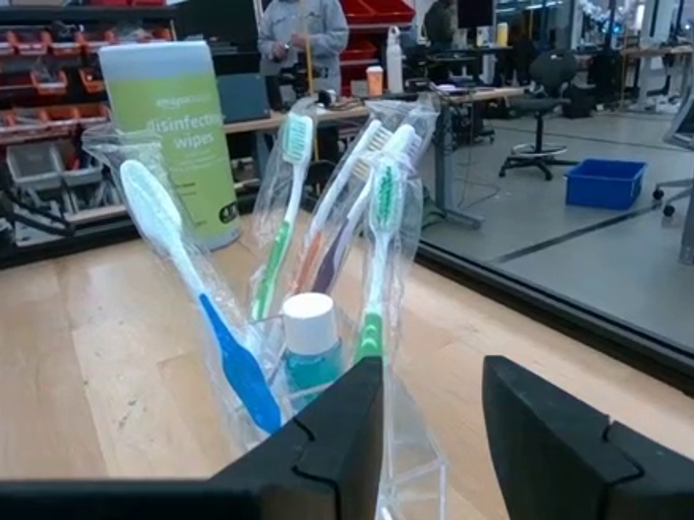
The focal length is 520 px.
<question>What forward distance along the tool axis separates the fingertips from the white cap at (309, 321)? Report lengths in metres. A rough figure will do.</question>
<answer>approx. 0.10 m</answer>
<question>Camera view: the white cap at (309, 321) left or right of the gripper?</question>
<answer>left</answer>
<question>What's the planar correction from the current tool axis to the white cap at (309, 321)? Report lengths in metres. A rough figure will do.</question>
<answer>0.04 m left, then 0.03 m down</answer>
